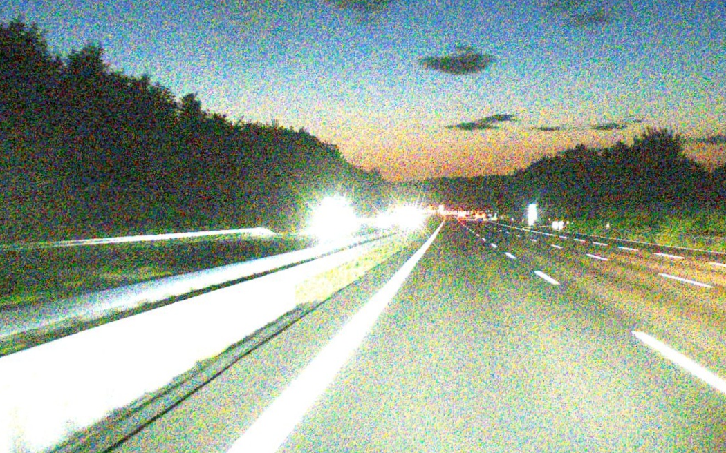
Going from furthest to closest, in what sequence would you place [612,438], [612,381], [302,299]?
[302,299] → [612,381] → [612,438]

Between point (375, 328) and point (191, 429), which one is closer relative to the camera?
point (191, 429)

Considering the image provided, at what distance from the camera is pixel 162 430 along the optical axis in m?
8.26

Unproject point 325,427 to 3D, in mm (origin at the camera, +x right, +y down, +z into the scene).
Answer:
(-270, 1407, 8300)

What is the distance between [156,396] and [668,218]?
68.8 meters

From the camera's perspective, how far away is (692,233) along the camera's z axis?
2696 inches

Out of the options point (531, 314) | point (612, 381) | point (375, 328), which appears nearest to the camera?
point (612, 381)

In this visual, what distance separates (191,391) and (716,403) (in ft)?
15.4

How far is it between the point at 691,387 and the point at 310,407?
3.65 m

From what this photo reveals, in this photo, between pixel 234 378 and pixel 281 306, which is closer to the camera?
pixel 234 378

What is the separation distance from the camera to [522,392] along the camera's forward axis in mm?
9892

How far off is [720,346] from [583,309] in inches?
205

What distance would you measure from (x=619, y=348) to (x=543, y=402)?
4241 mm

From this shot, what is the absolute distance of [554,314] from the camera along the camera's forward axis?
1806 cm

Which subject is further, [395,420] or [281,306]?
[281,306]

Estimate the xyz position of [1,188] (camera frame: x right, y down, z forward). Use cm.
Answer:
(-2103, -210, 6781)

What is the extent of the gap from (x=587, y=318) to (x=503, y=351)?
4566 mm

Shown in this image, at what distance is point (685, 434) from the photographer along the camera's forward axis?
7.92m

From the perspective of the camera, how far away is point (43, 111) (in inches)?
3075

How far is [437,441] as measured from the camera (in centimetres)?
783

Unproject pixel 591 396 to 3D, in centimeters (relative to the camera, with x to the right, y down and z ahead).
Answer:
(203, 144, 979)

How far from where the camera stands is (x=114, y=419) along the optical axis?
9127 millimetres

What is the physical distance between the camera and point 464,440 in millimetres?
7863
